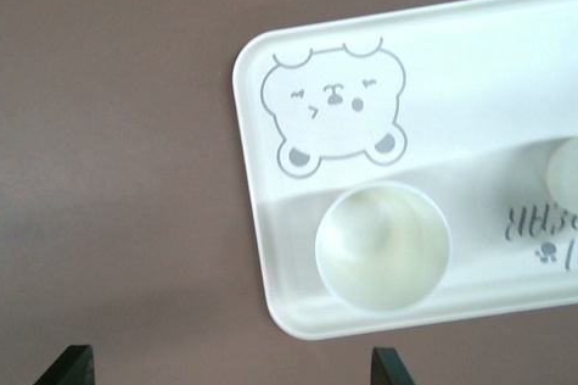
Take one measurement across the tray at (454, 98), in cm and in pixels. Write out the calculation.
Real size ≈ 22.5 cm
Edge pixels: (436, 5), (480, 316)
Apparent size = sqrt((480 - 436)^2 + (316 - 5)^2) = 314 px
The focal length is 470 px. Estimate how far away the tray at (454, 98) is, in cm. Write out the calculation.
Depth = focal length * real size / apparent size = 470 * 22.5 / 314 = 33.7 cm
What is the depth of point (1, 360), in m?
0.367
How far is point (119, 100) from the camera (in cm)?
34.5
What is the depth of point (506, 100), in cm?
33.3
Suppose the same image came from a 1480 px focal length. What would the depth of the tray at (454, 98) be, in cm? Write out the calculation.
Depth = focal length * real size / apparent size = 1480 * 22.5 / 314 = 106.1 cm
